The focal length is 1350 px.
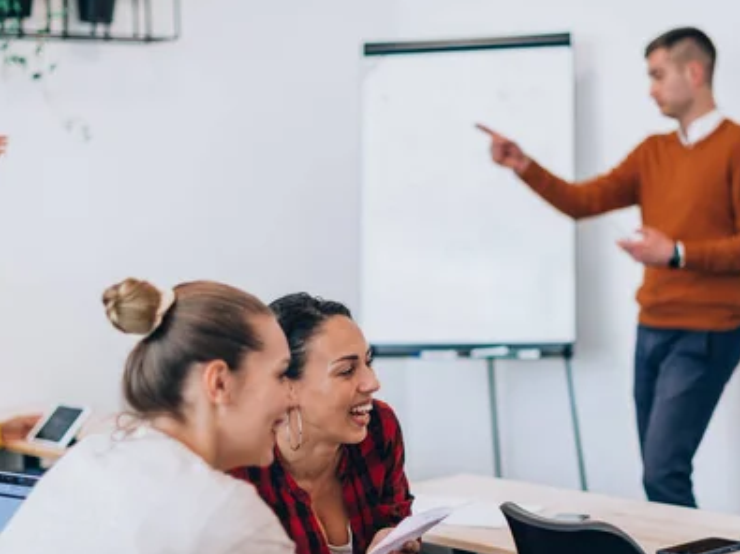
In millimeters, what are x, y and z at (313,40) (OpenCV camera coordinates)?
(-225, -950, 5420)

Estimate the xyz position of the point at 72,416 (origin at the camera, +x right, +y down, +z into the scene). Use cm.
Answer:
(-94, 44, 427)

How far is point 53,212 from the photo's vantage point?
4.92 metres

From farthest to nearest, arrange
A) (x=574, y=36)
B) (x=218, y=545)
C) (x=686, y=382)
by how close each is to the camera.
(x=574, y=36)
(x=686, y=382)
(x=218, y=545)

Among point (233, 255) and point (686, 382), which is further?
point (233, 255)

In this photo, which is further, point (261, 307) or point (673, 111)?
point (673, 111)

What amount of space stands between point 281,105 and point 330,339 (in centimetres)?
291

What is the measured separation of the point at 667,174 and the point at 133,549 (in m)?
3.07

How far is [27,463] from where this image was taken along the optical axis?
437 cm

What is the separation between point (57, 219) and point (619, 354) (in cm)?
211

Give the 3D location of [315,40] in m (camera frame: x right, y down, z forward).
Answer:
(-0.22, -0.95, 5.42)

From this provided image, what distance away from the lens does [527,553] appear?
2.46 metres

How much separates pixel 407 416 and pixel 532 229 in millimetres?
1092

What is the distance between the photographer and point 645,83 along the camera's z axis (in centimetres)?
477

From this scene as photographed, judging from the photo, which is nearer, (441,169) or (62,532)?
(62,532)

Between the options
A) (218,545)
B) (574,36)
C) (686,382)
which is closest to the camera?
(218,545)

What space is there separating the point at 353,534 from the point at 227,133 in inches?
113

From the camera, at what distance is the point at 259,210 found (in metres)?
5.31

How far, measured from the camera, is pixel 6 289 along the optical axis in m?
4.83

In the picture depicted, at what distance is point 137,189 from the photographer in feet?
16.7

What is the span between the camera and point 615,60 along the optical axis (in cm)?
484

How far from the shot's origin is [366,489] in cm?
270

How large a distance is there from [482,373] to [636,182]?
1.16m
